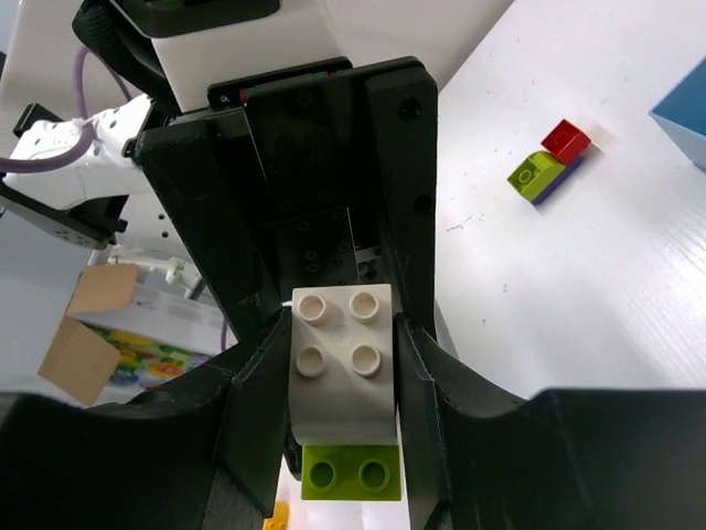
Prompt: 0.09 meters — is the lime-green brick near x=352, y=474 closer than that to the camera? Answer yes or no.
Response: no

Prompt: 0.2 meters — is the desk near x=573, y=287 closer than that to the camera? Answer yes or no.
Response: no

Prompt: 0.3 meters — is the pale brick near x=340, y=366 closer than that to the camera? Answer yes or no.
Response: yes

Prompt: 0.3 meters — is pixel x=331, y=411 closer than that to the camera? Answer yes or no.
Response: yes

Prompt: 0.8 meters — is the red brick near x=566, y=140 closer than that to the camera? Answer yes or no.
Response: yes

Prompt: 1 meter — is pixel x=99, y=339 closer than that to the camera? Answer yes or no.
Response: yes

